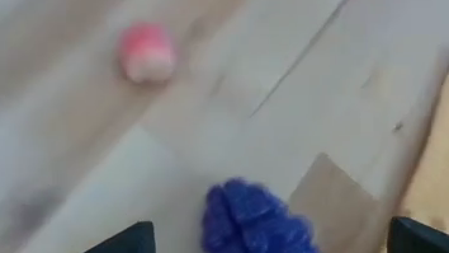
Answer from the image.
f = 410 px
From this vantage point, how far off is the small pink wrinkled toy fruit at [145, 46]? I'd estimate 18.7 centimeters.
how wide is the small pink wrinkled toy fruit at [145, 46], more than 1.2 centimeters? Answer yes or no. Yes.
